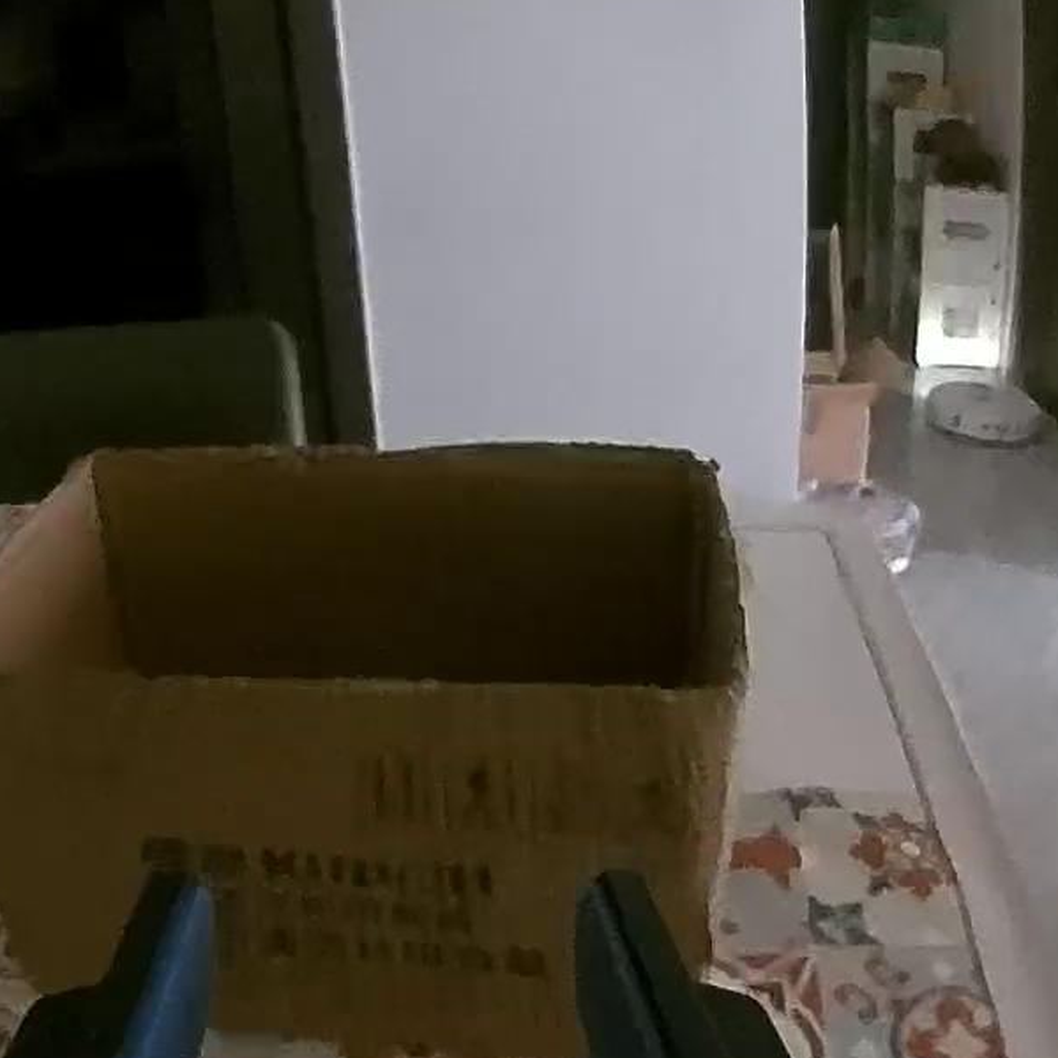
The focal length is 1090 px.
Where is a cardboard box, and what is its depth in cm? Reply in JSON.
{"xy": [412, 693], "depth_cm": 25.4}
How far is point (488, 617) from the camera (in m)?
0.404
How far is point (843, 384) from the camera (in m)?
1.780
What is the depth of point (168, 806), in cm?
29.0
